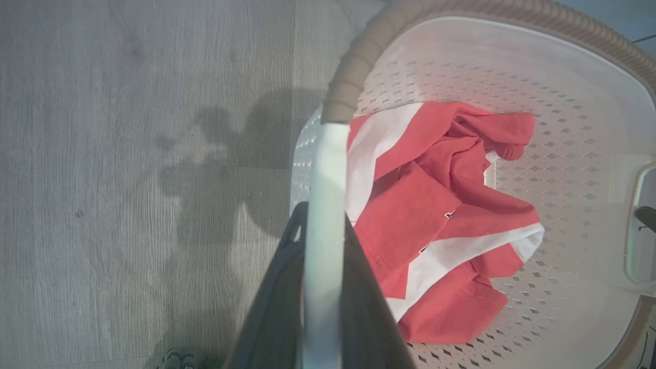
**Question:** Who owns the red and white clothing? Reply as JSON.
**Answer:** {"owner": null, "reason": "can't tell from the photo"}

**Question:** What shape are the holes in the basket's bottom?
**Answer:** The holes are diamond-shaped.

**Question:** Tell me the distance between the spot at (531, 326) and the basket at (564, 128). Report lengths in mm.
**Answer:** 174 mm

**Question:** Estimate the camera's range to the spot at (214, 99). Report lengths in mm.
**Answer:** 406 mm

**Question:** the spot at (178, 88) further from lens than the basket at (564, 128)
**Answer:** yep

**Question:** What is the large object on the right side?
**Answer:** A white plastic laundry basket.

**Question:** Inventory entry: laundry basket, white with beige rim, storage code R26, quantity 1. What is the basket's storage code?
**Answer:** The basket's storage code is R26.

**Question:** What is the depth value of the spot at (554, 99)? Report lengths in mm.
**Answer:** 184 mm

